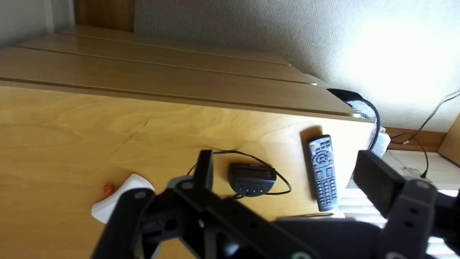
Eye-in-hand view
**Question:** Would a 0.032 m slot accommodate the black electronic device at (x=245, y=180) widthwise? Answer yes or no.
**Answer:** No.

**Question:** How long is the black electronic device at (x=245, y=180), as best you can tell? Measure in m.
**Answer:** ~0.095 m.

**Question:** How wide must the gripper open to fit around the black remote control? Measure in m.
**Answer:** ~0.047 m.

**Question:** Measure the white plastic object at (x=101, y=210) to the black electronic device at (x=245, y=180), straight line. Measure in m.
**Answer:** ~0.290 m.

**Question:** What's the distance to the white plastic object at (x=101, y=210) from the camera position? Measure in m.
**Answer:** ~0.521 m.

